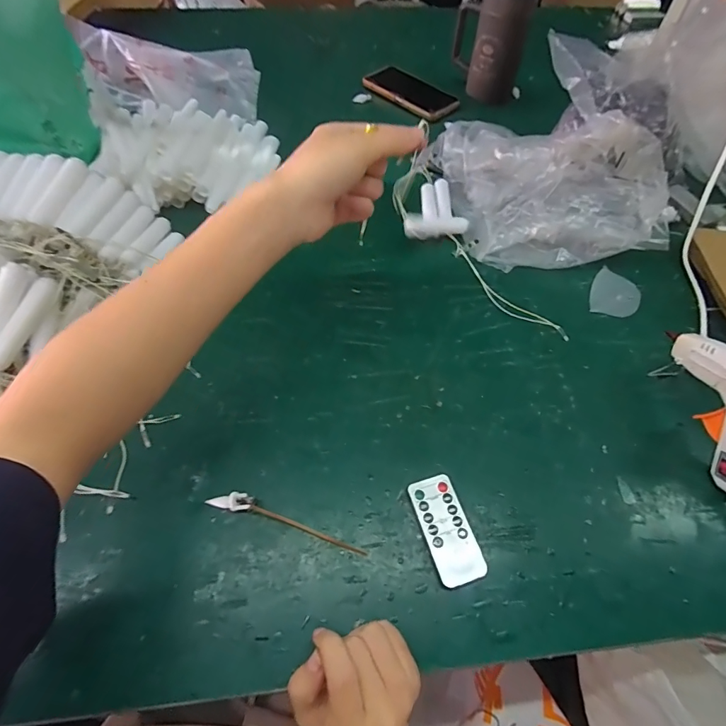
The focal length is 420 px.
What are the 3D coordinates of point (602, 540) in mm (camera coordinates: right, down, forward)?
(200, 148, 349)

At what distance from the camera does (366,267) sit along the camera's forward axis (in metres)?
0.515

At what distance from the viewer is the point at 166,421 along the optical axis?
0.397 metres

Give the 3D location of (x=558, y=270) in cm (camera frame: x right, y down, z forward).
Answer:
(24.3, -11.4, 51.8)

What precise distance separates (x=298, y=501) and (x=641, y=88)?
0.642 metres

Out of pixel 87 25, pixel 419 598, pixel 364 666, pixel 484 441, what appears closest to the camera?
pixel 364 666

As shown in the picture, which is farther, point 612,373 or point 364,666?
point 612,373

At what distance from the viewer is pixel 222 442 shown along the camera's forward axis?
1.276ft

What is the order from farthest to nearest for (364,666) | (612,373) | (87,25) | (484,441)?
(87,25)
(612,373)
(484,441)
(364,666)

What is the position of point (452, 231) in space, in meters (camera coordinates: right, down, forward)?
(0.116, -0.171, 0.543)

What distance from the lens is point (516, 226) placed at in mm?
521

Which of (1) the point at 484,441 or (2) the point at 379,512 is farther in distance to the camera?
(1) the point at 484,441

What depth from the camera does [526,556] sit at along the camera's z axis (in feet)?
1.118

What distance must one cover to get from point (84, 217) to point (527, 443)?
19.89 inches

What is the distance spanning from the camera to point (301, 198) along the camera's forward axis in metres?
0.275

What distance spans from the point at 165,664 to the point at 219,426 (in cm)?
18.3

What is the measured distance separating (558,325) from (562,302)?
51 mm

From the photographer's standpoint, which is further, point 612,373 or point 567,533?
point 612,373

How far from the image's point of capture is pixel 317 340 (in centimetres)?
45.5

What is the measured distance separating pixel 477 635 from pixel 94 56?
928mm

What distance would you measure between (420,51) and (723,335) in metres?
0.745

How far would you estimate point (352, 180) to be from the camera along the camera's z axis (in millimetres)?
293

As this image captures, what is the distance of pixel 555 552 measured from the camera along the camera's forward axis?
1.127 feet
